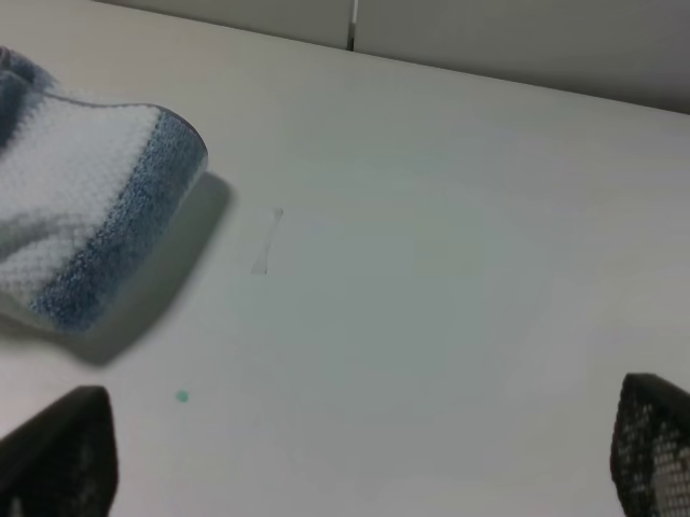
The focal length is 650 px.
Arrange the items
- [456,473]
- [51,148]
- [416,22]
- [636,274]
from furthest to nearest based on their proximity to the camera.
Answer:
1. [416,22]
2. [636,274]
3. [51,148]
4. [456,473]

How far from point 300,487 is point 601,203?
1.133 feet

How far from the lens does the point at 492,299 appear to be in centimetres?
46.7

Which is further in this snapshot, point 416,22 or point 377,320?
point 416,22

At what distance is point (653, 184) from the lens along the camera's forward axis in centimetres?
56.6

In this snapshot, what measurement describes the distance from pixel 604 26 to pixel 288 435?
18.58 inches

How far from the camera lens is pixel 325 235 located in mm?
494

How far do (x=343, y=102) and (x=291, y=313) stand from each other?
9.75 inches

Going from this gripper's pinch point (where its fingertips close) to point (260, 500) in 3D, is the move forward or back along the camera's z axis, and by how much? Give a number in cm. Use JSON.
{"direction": "forward", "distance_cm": 24.1}

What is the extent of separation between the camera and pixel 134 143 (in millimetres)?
436

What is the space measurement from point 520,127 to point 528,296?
0.202 m

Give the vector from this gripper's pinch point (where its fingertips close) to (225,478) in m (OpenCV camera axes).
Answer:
(-0.069, 0.090, 0.247)

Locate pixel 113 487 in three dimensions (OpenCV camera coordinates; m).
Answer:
(-0.041, 0.041, 0.119)

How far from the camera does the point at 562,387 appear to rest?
1.392ft

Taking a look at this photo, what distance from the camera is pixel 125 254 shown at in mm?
412

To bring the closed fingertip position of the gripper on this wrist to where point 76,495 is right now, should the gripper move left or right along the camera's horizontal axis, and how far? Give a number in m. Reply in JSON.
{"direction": "left", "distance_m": 0.046}

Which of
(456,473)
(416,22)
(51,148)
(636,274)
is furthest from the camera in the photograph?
(416,22)

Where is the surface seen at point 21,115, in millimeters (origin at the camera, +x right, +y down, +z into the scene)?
(-220, -101, 451)

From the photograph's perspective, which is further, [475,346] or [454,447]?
[475,346]

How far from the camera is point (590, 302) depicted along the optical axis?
1.553 feet

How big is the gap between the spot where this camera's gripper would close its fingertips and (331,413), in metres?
0.285

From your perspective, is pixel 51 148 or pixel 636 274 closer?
pixel 51 148

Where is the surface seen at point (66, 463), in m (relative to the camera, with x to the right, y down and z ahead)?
(-0.042, 0.030, 0.100)

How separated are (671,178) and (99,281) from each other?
0.476m

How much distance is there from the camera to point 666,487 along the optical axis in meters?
0.104

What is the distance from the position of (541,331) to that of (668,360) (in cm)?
8.6

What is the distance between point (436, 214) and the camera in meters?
0.518
